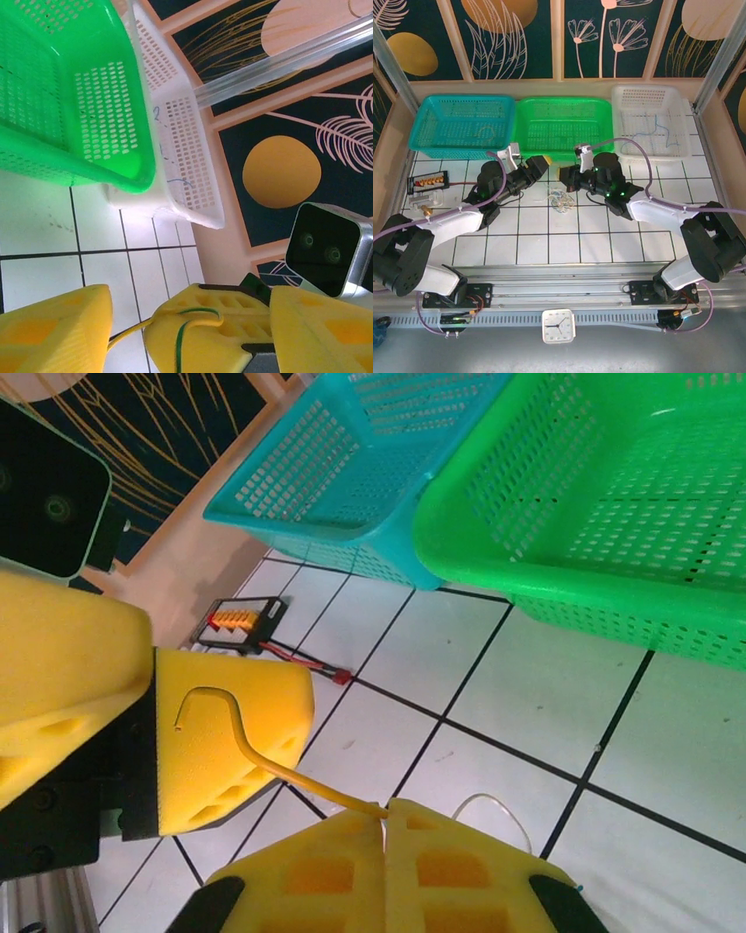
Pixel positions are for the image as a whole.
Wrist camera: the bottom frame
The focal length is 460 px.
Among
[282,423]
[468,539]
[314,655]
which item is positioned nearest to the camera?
[468,539]

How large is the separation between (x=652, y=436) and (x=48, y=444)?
1.227 feet

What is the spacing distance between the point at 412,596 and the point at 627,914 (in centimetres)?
27.1

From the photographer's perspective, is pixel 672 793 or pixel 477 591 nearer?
pixel 672 793

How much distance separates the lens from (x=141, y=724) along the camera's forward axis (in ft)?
0.455

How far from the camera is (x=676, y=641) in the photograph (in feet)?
0.700

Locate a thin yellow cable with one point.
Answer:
[251,752]

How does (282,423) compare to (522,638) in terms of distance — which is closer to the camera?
(522,638)

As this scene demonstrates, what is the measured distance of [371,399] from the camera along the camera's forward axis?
1.846 ft

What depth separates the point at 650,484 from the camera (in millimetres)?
312

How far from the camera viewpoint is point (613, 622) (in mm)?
233

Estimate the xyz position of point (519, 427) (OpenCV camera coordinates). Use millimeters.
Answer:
(98, -153, 304)

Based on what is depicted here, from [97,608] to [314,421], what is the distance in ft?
1.931

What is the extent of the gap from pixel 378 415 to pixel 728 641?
1.664 ft

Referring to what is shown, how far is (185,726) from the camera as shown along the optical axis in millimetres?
132

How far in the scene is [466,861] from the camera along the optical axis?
70mm

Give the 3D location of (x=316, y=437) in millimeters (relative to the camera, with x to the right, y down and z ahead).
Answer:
(-72, -282, 587)

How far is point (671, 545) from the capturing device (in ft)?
0.911
